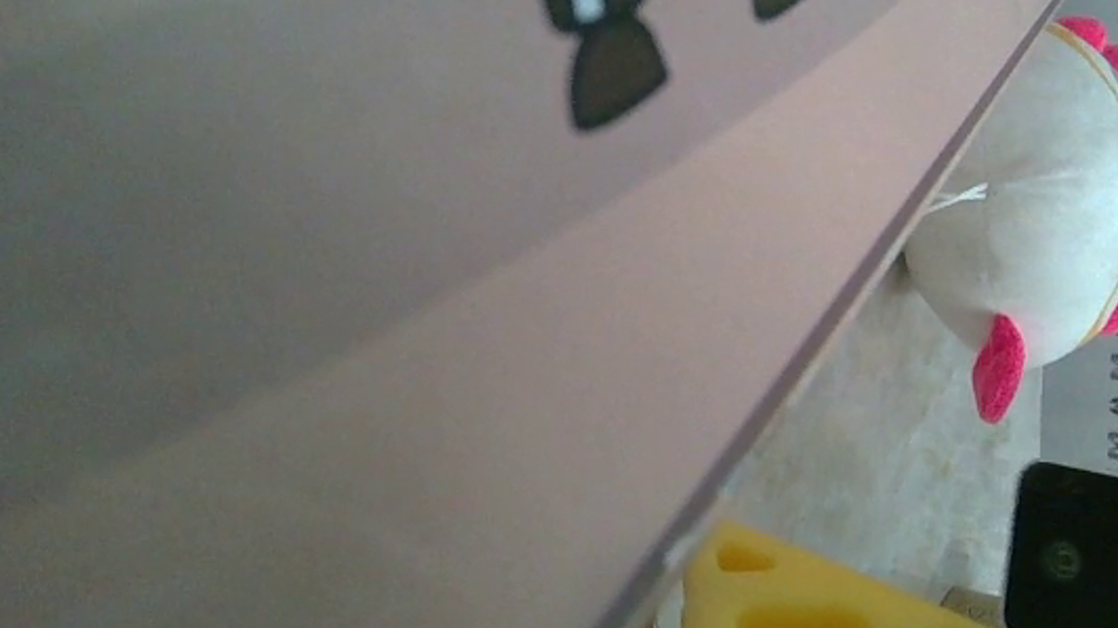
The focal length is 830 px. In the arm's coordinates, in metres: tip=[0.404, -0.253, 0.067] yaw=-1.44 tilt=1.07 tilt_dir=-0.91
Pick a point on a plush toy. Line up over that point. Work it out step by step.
Plush toy: at (1034, 238)
Where the gripper would land: (352, 481)
Offset right in the picture ~ 0.205 m
Offset up in the picture ~ 0.040 m
Picture right, in the arm's axes = (cos(yaw), sin(yaw)) = (cos(-1.44), sin(-1.44)) = (0.130, -0.991)
Picture up, in the arm's axes = (-sin(yaw), cos(yaw)) = (0.991, 0.130)
Move = offset right * picture right + offset up * picture up = 0.205 * (0.130, -0.991) + 0.040 * (0.991, 0.130) = (0.066, -0.198) m
Goal = tip + move = (0.404, -0.253) + (0.066, -0.198) = (0.470, -0.451) m
Length of the move = sqrt(0.066**2 + (-0.198)**2) = 0.209 m
Lined up before moving (within 0.02 m)? 0.209 >= 0.02, so no
